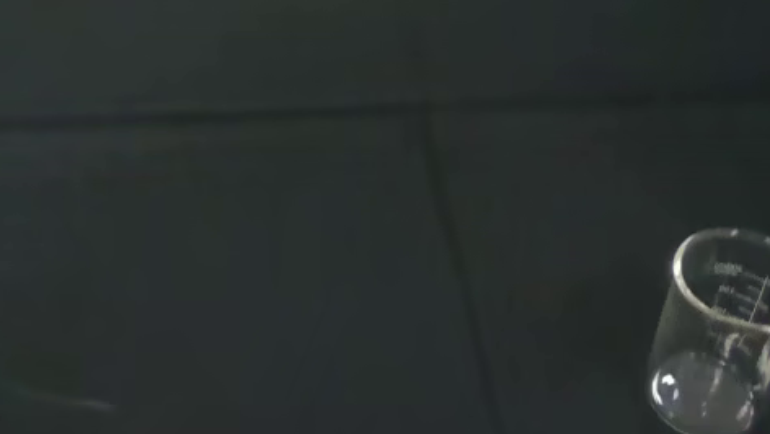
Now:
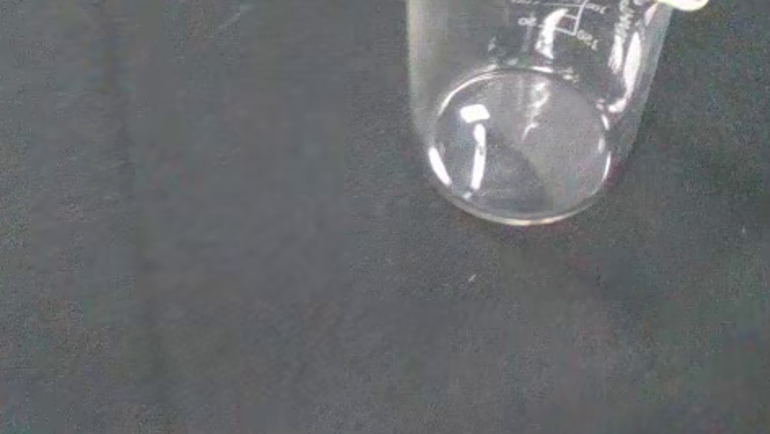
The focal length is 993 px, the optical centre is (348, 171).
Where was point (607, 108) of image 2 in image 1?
[753, 388]
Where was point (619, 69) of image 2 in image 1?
[763, 370]
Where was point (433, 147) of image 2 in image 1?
[655, 390]
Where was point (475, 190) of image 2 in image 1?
[677, 418]
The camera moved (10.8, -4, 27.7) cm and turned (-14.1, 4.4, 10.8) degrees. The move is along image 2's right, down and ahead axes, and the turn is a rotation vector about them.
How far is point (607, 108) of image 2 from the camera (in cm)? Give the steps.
In image 1: (753, 388)
Lens distortion: small
With the camera's turn undone = (753, 388) rotated by (14.1, -4.4, -10.8) degrees = (671, 70)
Disparity in x = 671 − 607 = 64 px
Pixels from centre = 671 − 348 = 323 px
Depth = (focal length × move right − pixels from centre × move ahead) ÷ disparity = (993 × 10.8 − 323 × 27.7) ÷ 64 = (10724.4 − 8947.1) ÷ 64 = 1777.3 ÷ 64 = 27.8 cm
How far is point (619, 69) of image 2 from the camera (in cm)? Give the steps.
In image 1: (763, 370)
Lens distortion: small
With the camera's turn undone = (763, 370) rotated by (14.1, -4.4, -10.8) degrees = (679, 51)
Disparity in x = 679 − 619 = 60 px
Pixels from centre = 679 − 348 = 331 px
Depth = (focal length × move right − pixels from centre × move ahead) ÷ disparity = (993 × 10.8 − 331 × 27.7) ÷ 60 = (10724.4 − 9168.7) ÷ 60 = 1555.7 ÷ 60 = 25.9 cm
